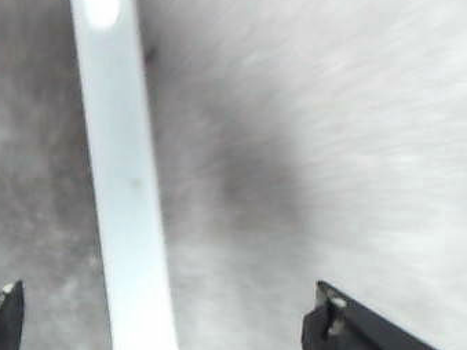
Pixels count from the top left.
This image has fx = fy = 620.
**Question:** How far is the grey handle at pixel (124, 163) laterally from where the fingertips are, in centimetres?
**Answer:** 1.4 cm to the left

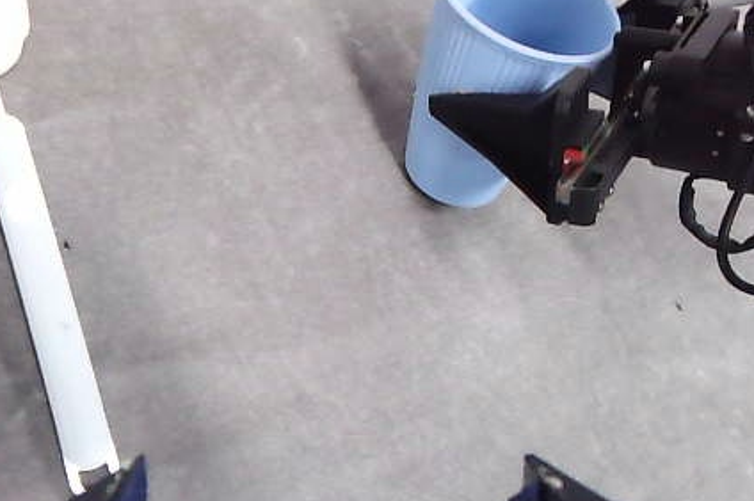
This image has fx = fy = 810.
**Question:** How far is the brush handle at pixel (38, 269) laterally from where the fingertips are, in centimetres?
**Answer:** 11.9 cm to the left

